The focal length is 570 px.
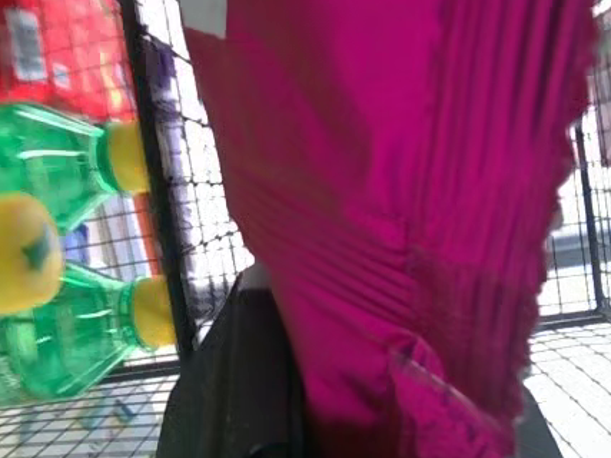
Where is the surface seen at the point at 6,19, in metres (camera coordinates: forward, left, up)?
(0.368, 0.202, 0.142)

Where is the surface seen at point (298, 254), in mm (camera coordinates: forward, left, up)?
(61, 1, -3)

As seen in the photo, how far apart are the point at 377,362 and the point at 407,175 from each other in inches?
0.77

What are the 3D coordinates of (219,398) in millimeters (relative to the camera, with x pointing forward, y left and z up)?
(63, 10, -19)

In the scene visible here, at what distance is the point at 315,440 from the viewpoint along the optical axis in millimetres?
63

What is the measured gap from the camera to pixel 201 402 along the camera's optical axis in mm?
64

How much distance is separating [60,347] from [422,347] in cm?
19.4

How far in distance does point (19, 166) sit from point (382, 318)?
19.6cm

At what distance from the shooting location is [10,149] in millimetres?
211

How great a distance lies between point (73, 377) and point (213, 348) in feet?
0.577

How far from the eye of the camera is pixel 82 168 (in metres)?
0.220

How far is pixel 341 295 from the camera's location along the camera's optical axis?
0.196 feet

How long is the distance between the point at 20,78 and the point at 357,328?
0.405 metres

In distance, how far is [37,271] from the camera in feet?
0.437

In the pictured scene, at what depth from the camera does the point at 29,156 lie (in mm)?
213

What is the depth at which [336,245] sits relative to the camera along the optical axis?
5.9 centimetres

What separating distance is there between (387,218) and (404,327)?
0.038 feet

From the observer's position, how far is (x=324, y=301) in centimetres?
6.0
